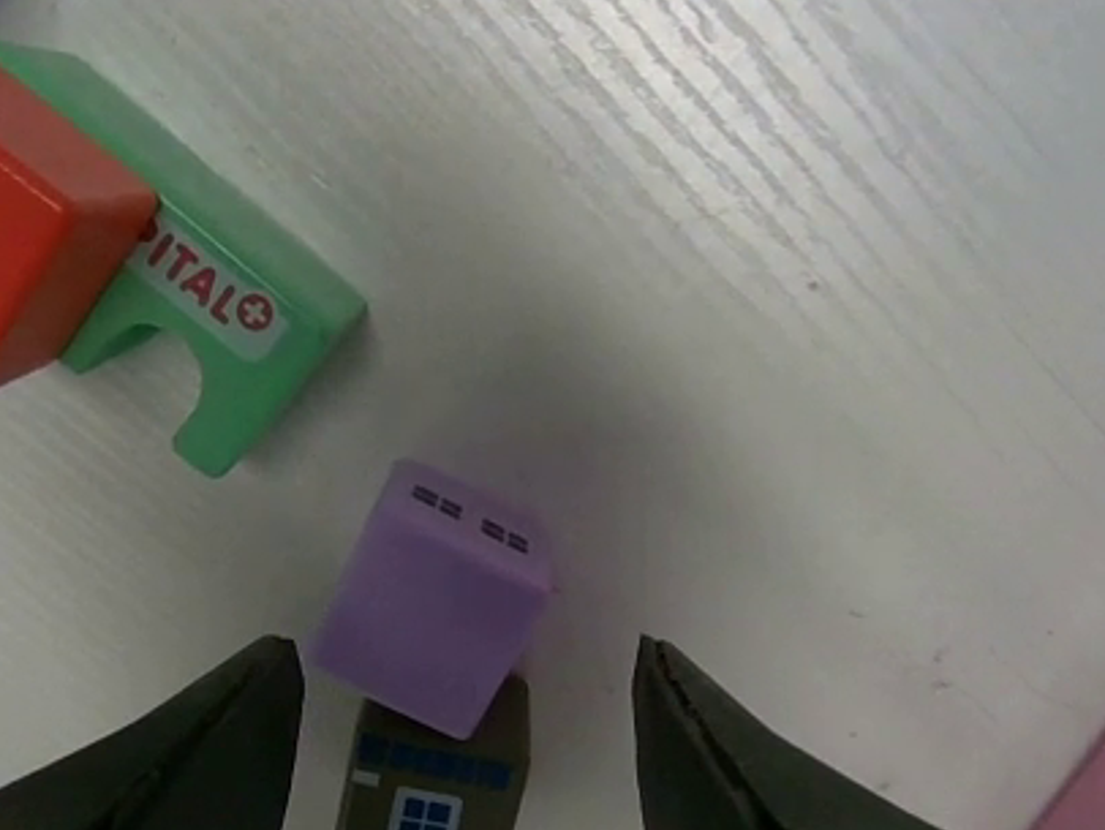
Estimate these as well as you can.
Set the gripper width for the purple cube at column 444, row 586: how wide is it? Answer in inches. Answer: 1.2
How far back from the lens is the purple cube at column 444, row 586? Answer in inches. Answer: 6.4
